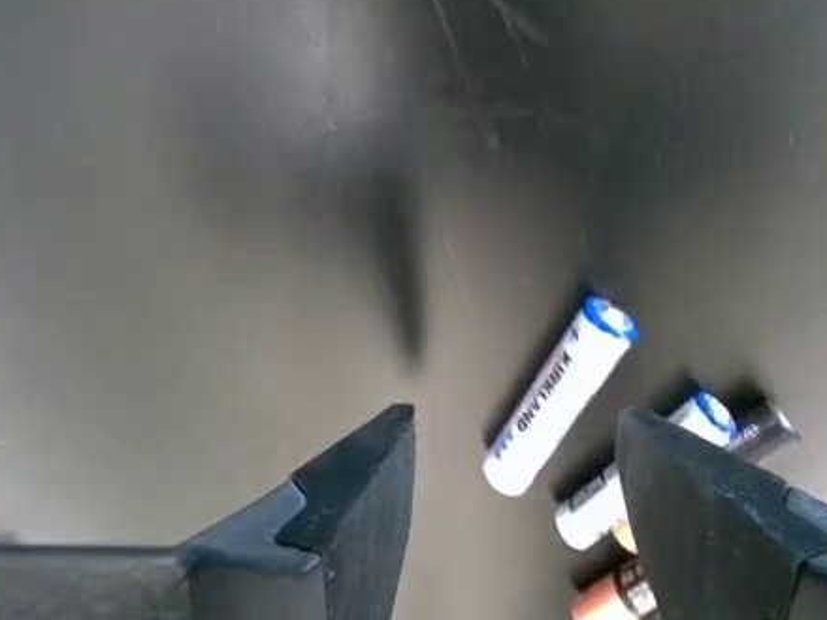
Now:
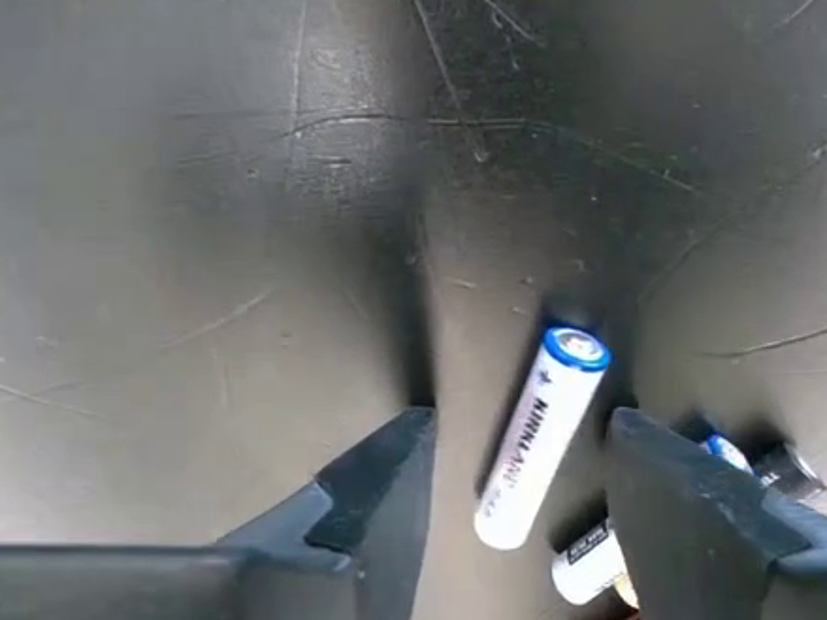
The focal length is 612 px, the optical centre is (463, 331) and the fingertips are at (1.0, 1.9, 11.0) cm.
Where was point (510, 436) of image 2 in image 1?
[534, 384]
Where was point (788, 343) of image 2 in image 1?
[771, 308]
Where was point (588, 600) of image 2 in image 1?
[588, 546]
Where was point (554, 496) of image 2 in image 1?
[561, 448]
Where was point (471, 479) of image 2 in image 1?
[485, 423]
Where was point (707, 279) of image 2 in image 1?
[696, 250]
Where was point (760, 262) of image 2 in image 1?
[743, 235]
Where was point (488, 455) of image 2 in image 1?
[509, 399]
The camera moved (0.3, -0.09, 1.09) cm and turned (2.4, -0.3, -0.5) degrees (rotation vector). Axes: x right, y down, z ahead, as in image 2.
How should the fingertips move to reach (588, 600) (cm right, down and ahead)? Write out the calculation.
Match in image 1: (588, 546)
Lens distortion: small
Without the rotation = (588, 546) rotated by (-2.4, 0.3, 0.5) degrees = (591, 577)
Disparity in y = 577 - 600 = -23 px
Pixels from centre = 577 - 331 = 246 px
Depth = (focal length * move down - pixels from centre * move ahead) / disparity = (612 * (-0.09) - 246 * 1.09) / (-23) = (-55.08 - 268.14) / (-23) = -323.22 / (-23) = 14.1 cm
Right of the camera = (x - centre x) * depth / focal length = (588 - 463) * 14.1 / 612 = 2.9 cm
Down from the camera = (y - centre y) * depth / focal length = (600 - 331) * 14.1 / 612 = 6.2 cm
From the fingertips = (right, down, depth) - fingertips = (2.9, 6.2, 14.1) - (1.0, 1.9, 11.0) = (1.9, 4.3, 3.1) cm
Between the fingers? no
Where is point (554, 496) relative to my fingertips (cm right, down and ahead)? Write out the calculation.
Match in image 1: (561, 448)
Lens distortion: small
Without the rotation = (561, 448) rotated by (-2.4, 0.3, 0.5) degrees = (564, 476)
Disparity in y = 476 - 496 = -20 px
Pixels from centre = 476 - 331 = 145 px
Depth = (focal length * move down - pixels from centre * move ahead) / disparity = (612 * (-0.09) - 145 * 1.09) / (-20) = (-55.08 - 158.05) / (-20) = -213.13 / (-20) = 10.7 cm
Right of the camera = (x - centre x) * depth / focal length = (554 - 463) * 10.7 / 612 = 1.6 cm
Down from the camera = (y - centre y) * depth / focal length = (496 - 331) * 10.7 / 612 = 2.9 cm
From the fingertips = (right, down, depth) - fingertips = (1.6, 2.9, 10.7) - (1.0, 1.9, 11.0) = (0.6, 1.0, -0.3) cm
Between the fingers? yes
